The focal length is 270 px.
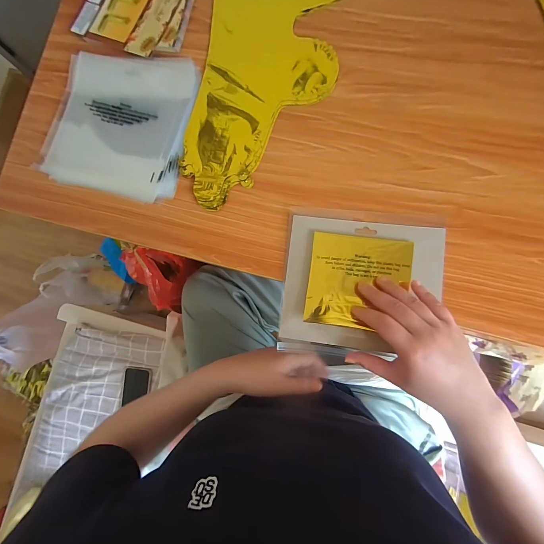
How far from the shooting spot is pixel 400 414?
0.495 m

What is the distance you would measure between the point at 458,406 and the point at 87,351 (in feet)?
2.663

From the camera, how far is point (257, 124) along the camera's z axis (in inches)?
15.49

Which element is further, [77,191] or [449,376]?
[77,191]

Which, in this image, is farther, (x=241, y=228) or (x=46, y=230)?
(x=46, y=230)

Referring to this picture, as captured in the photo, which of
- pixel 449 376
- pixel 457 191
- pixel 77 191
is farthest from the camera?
pixel 77 191

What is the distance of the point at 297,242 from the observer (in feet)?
1.193

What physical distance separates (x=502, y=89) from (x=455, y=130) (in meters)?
0.077

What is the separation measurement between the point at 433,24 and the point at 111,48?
1.539ft

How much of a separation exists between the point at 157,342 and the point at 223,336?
27.8 centimetres

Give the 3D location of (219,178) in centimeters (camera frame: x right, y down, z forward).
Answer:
(-7.8, -13.3, 38.4)

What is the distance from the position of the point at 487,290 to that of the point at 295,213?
0.828 ft

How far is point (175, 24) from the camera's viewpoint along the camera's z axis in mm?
410

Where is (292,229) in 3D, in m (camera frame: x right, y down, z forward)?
(0.025, -0.057, 0.366)

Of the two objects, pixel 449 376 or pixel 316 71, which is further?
pixel 316 71

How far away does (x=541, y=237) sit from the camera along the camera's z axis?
13.56 inches

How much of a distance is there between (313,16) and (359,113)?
6.45 inches

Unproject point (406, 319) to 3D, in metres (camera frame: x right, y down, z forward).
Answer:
(0.141, 0.051, 0.292)

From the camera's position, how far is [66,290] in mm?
1005

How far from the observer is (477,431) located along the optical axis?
0.925ft

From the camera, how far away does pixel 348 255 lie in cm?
35.0

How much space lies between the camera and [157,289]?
557 millimetres

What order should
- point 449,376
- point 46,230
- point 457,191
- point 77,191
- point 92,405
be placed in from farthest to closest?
point 46,230 > point 92,405 > point 77,191 > point 457,191 > point 449,376
